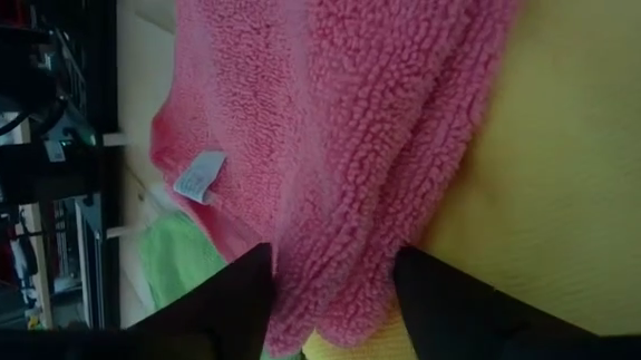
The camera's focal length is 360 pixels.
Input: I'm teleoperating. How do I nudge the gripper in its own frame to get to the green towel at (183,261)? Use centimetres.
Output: left by 10.5; down by 8.1; forward by 14.4
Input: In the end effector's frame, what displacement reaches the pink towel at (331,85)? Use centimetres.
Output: left by 0.4; up by 5.1; back by 0.2
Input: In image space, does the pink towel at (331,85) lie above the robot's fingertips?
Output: yes
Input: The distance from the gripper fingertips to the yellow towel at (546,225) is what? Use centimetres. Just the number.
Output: 5.6
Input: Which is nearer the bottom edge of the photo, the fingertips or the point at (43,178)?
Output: the fingertips
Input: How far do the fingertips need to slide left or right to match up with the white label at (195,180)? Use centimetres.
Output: left by 6.2
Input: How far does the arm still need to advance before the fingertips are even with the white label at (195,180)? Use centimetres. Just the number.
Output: 6.1
